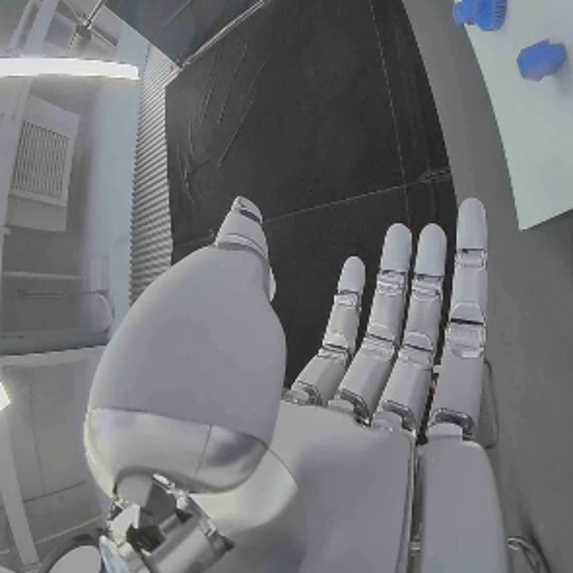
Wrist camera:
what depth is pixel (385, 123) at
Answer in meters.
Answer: 0.694 m.
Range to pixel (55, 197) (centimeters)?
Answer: 169.3 cm.
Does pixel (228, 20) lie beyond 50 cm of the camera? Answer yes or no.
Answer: Yes.
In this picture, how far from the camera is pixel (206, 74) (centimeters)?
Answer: 115.6 cm.
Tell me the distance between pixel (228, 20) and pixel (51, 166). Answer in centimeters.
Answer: 177.8 cm.
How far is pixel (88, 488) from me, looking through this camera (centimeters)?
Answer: 204.4 cm.
